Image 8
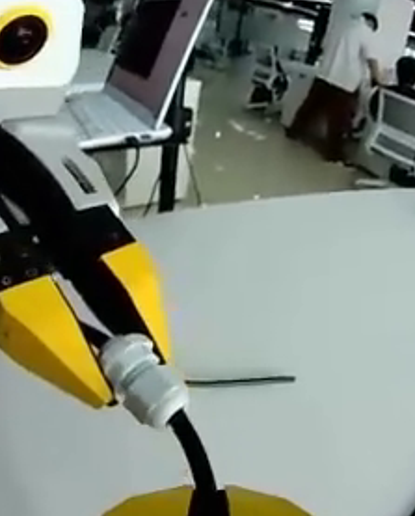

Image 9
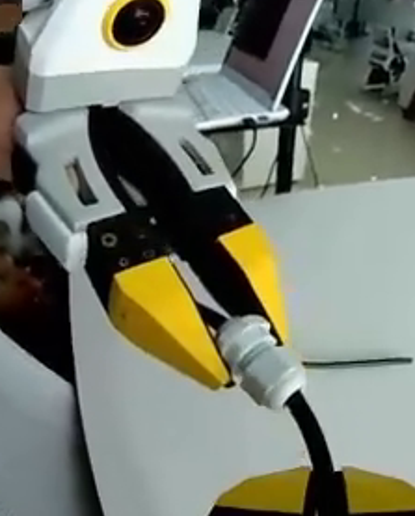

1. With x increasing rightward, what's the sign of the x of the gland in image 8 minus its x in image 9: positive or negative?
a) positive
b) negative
b
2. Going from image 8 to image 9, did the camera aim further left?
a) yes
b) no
a
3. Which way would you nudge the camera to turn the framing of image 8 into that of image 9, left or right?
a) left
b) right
a
